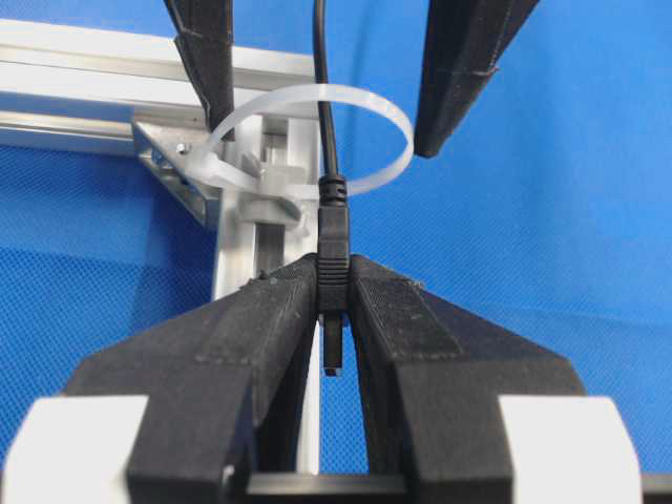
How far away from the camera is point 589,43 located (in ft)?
0.985

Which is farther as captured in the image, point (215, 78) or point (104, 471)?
point (215, 78)

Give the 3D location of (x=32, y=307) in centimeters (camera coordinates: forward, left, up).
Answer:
(19.5, 8.5, -1.7)

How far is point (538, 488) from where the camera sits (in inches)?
2.35

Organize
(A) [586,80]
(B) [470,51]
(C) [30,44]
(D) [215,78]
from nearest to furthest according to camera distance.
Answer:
(B) [470,51] < (D) [215,78] < (C) [30,44] < (A) [586,80]

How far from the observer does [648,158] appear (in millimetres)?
272

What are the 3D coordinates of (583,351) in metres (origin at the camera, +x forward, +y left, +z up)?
(0.221, -0.086, -0.034)

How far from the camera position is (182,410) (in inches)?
2.65

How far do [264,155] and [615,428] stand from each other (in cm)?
15.6

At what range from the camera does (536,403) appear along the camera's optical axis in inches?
2.65

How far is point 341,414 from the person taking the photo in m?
0.196

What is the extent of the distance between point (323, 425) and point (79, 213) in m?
0.101

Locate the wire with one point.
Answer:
[328,141]

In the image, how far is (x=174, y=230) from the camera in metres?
0.215

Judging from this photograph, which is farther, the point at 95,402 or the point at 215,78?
the point at 215,78

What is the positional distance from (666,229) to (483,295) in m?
0.086

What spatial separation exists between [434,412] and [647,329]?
0.192 metres

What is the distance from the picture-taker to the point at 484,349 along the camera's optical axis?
80 millimetres
